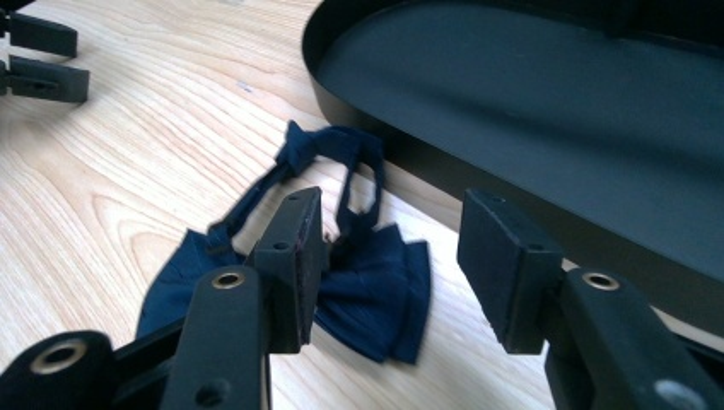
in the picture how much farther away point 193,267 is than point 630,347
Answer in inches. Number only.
4.2
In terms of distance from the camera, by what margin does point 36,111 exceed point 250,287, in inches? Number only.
7.8
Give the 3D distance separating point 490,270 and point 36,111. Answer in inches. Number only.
13.0
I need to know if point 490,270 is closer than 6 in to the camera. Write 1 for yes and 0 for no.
1
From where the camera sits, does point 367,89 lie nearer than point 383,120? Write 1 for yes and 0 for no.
0
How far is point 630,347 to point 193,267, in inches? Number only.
6.1
